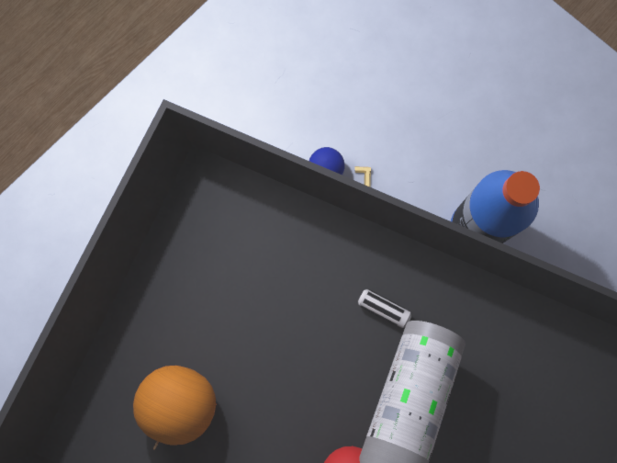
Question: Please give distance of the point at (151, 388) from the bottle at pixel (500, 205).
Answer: 38.6 cm.

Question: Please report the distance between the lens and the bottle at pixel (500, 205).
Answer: 57.1 cm.

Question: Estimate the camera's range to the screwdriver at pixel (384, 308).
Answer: 69.1 cm.

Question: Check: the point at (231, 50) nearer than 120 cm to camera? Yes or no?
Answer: Yes.

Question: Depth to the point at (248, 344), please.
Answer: 71.1 cm.

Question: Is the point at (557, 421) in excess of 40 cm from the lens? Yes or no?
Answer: Yes.

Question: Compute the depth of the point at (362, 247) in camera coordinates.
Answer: 72.6 cm.

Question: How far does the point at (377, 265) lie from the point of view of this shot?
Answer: 72.1 cm.

